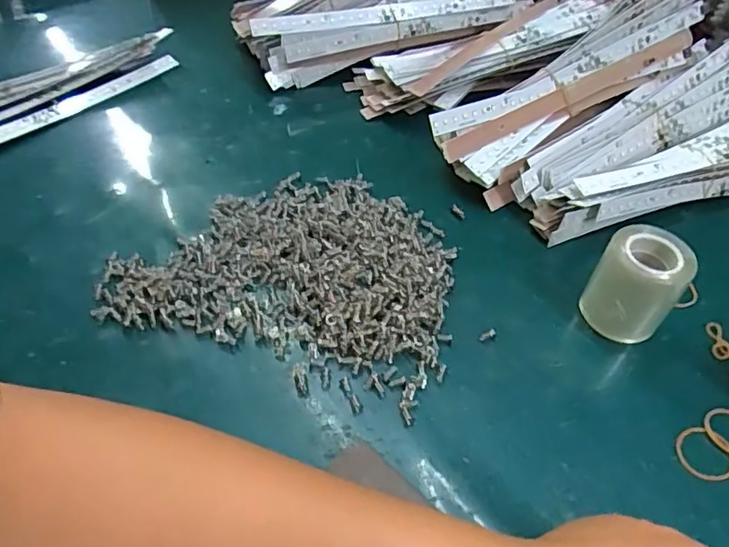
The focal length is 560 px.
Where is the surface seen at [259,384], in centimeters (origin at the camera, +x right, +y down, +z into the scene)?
(-6.6, 6.9, 35.8)

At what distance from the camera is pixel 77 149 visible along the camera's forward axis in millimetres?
515

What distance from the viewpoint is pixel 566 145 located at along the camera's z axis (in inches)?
18.70

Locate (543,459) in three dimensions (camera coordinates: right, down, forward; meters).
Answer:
(0.105, 0.108, 0.333)

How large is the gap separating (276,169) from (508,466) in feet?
1.014

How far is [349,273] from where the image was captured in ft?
1.328

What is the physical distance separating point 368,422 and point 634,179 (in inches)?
11.20

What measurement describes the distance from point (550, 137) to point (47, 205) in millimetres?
428

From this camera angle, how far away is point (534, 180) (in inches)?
18.17

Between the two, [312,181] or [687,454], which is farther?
[312,181]

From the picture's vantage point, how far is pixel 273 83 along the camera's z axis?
0.579m

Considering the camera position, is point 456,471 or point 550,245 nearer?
point 456,471

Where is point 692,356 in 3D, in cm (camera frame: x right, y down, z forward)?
(22.5, 5.6, 38.9)

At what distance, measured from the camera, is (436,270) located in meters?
0.411

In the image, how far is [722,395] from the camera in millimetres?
369

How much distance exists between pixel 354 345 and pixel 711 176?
0.336m

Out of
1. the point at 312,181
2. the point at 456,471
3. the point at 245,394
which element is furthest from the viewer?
the point at 312,181

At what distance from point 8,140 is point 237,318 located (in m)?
0.311

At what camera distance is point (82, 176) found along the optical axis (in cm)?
48.5

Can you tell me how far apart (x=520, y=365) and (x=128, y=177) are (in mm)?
354

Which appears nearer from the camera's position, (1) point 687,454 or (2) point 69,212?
(1) point 687,454

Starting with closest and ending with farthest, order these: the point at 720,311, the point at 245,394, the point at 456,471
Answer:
1. the point at 456,471
2. the point at 245,394
3. the point at 720,311

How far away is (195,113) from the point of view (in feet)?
1.812
